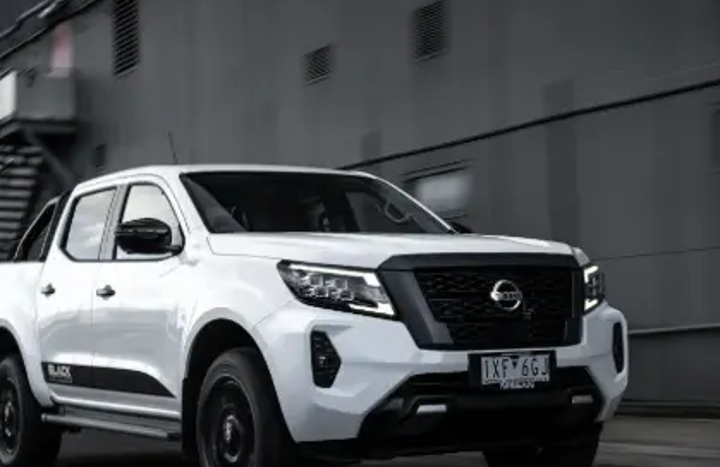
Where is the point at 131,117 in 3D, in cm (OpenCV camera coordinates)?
(-404, -205, 2563)

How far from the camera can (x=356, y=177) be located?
29.2ft

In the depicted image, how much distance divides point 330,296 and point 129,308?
1704 mm

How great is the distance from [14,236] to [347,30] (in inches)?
516

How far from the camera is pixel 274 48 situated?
21.0 meters

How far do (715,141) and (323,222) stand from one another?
511 centimetres

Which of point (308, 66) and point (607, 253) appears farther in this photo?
point (308, 66)

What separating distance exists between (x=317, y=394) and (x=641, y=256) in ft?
20.8

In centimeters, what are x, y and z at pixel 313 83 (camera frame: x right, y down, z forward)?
(-64, -206, 1994)

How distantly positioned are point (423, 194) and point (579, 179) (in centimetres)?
246

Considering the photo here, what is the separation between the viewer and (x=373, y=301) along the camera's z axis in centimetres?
675

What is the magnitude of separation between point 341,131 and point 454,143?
4654 mm

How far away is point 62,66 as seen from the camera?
2854 cm

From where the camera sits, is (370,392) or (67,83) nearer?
(370,392)

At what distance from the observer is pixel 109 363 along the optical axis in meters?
8.24

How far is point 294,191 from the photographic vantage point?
331 inches

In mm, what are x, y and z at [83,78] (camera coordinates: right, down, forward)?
(-5300, -2979, 27749)

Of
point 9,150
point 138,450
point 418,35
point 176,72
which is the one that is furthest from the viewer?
point 9,150

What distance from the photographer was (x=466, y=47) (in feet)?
55.2

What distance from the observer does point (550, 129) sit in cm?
1361

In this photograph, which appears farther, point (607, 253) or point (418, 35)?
point (418, 35)

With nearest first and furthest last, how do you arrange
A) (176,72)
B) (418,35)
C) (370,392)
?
(370,392) → (418,35) → (176,72)

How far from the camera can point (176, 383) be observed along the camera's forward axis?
7560 millimetres
